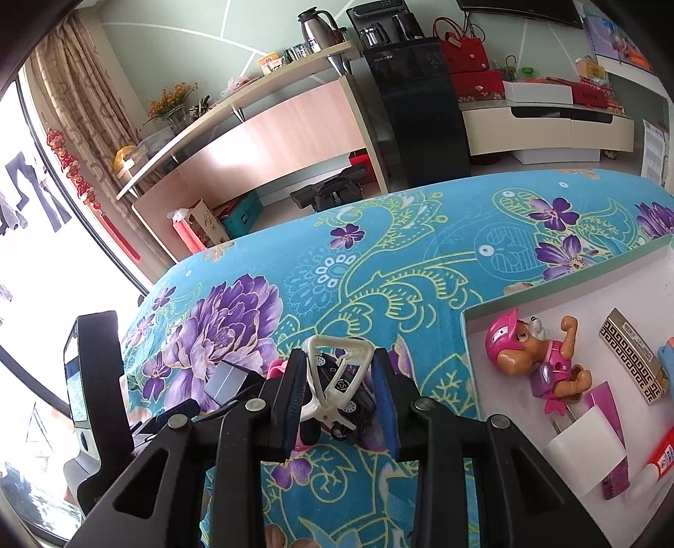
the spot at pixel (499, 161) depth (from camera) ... 105.8 centimetres
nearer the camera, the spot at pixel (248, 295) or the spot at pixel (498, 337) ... the spot at pixel (498, 337)
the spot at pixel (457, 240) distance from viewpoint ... 23.0 centimetres
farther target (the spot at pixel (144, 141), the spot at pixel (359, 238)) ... the spot at pixel (144, 141)
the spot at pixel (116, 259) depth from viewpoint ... 114.0 centimetres
